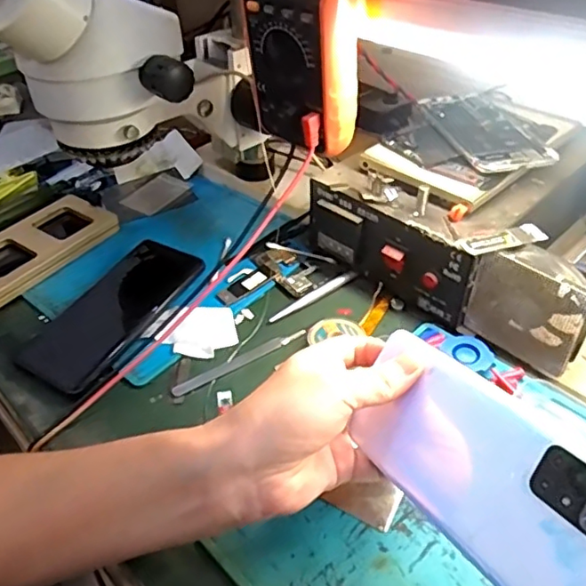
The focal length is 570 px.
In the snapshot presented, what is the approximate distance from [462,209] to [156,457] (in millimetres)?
294

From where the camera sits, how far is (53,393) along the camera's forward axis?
0.44 meters

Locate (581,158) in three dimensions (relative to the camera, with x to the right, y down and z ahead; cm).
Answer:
(25.8, -12.1, 52.0)

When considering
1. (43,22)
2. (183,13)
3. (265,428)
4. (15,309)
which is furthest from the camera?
(183,13)

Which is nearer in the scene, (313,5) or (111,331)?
(313,5)

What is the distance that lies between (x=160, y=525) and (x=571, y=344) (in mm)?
302

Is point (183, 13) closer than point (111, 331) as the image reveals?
No

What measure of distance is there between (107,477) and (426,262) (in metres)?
0.28

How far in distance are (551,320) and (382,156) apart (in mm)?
189

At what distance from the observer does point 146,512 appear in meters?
0.30

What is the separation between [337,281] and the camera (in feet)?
1.72

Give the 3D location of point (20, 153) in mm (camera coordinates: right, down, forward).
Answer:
(-319, -164, 650)

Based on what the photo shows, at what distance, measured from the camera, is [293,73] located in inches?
16.30

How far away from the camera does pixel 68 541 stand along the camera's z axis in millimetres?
310

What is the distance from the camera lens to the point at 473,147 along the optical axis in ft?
1.58

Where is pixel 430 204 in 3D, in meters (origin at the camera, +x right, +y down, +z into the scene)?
(0.109, -0.072, 0.460)

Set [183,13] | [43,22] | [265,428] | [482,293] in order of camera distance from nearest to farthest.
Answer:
1. [265,428]
2. [43,22]
3. [482,293]
4. [183,13]

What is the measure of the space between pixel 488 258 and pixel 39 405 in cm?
35.1

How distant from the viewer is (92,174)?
0.64 meters

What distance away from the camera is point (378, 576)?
337 millimetres

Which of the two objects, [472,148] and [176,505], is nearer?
[176,505]

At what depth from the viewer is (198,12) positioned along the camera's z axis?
1.02 metres
